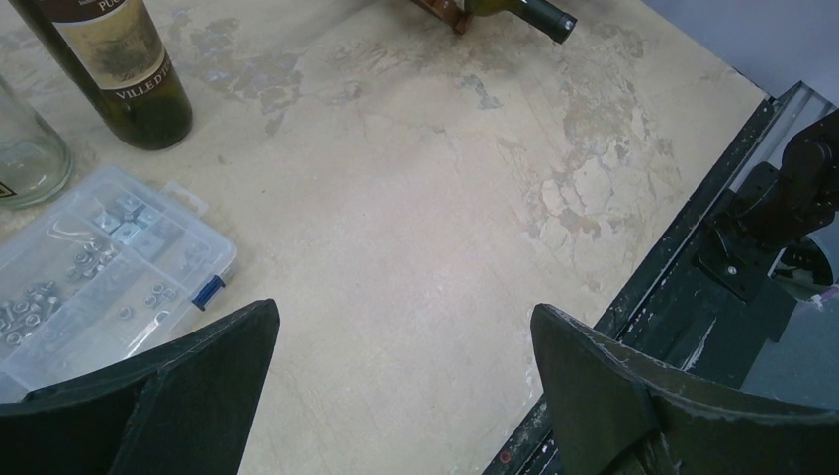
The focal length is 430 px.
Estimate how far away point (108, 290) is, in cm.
33.4
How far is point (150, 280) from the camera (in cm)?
35.0
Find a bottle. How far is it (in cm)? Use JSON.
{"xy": [97, 34], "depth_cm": 28.9}
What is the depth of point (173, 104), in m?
0.383
